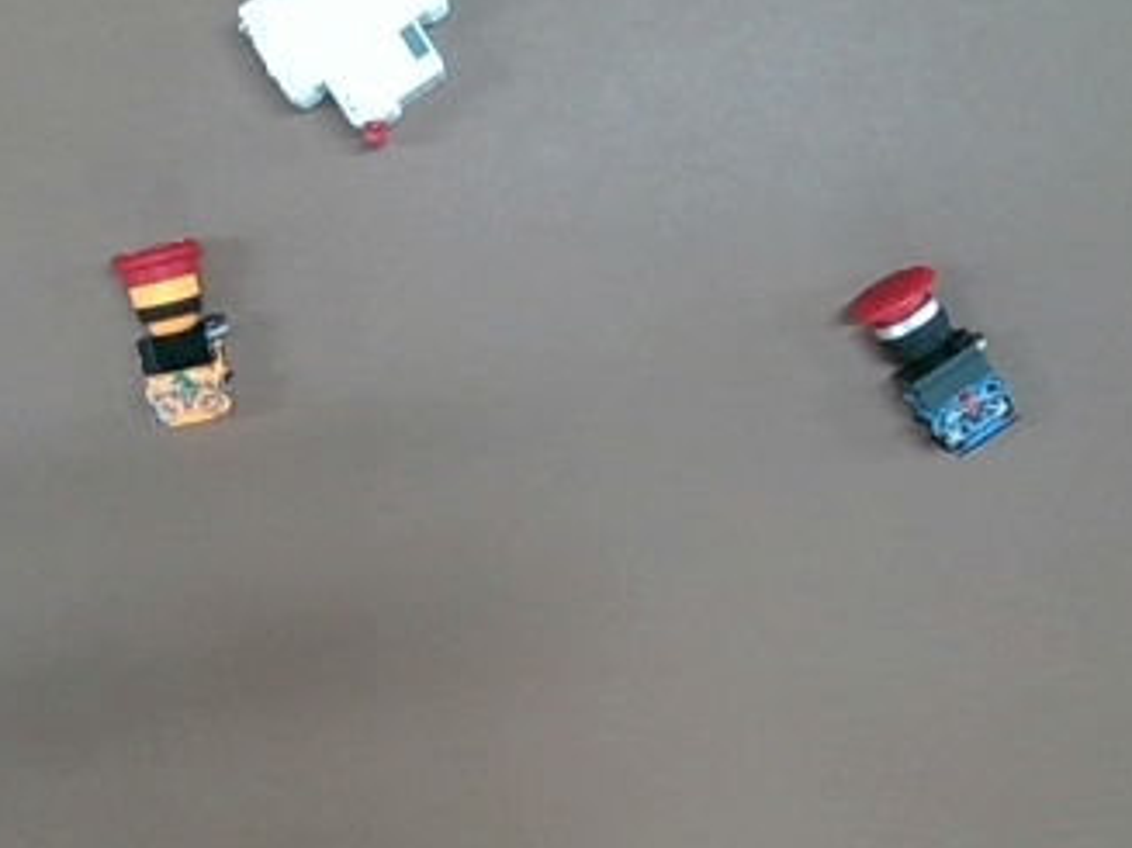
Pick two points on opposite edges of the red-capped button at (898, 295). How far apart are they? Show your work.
Physical size ≈ 3.6 cm
Edge pixels: (856, 317), (936, 277)
Size in pixels = √((936 − 856)² + (317 − 277)²) = 89 px
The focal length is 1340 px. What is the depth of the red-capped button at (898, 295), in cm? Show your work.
Distance from the camera = focal length × physical size / size in pixels = 1340 × 3.6 / 89 = 54.2 cm
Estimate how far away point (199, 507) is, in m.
0.610
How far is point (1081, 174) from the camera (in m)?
0.579
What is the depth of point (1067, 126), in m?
0.576
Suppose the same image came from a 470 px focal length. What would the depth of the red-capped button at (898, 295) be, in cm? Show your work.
Distance from the camera = focal length × physical size / size in pixels = 470 × 3.6 / 89 = 19.0 cm
